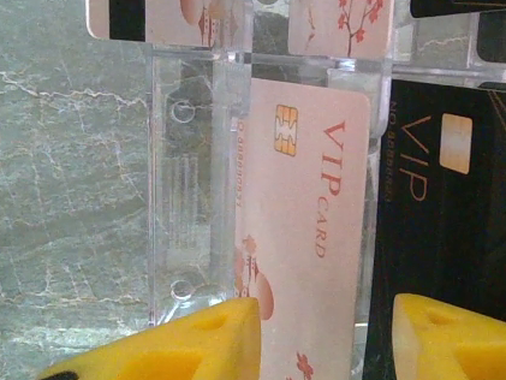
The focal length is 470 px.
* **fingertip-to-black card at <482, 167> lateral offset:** Right by 1.1 inches.
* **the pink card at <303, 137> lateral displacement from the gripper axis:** Left by 0.2 inches.
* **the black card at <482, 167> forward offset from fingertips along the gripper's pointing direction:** 0.2 inches.
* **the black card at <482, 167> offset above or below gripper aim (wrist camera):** Up by 1.2 inches.
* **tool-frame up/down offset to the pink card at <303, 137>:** Up by 1.1 inches.
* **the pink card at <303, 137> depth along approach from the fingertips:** 0.9 inches.
